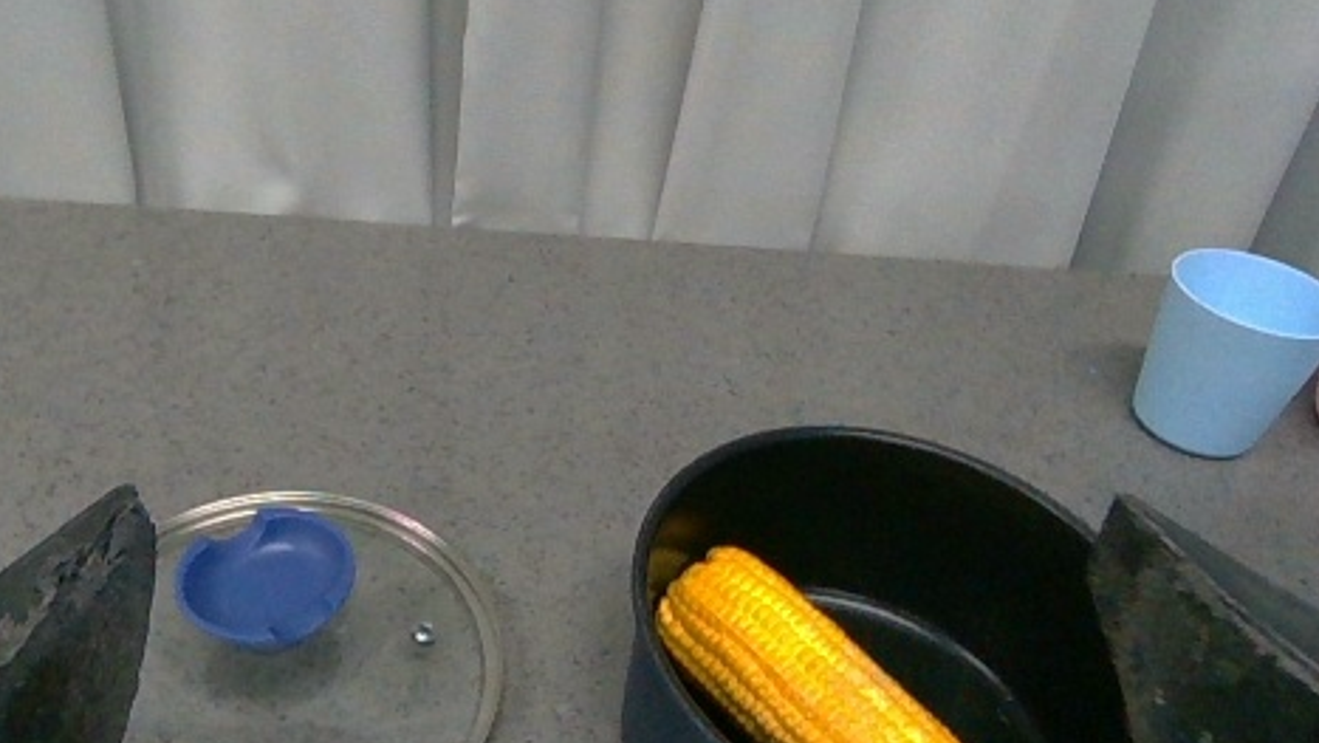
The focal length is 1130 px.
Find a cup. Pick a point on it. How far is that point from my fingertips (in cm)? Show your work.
Where the fingertips would meet: pixel (624, 528), depth ≈ 10.2 cm
Cup: pixel (1249, 326), depth ≈ 51.6 cm
Ahead = object depth - fingertip depth = 51.6 - 10.2 = 41.4 cm
Right of the fingertips ≈ 33.1 cm
Down from the fingertips ≈ -1.7 cm
Total distance = √(ahead² + right² + down²) = √(41.4² + 33.1² + (-1.7)²) = 53.0 cm
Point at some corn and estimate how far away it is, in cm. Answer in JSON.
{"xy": [814, 702], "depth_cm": 35.7}
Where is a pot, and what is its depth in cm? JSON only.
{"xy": [953, 572], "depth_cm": 42.6}
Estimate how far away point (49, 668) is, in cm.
7.9
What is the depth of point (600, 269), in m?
0.674
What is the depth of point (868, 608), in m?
0.451
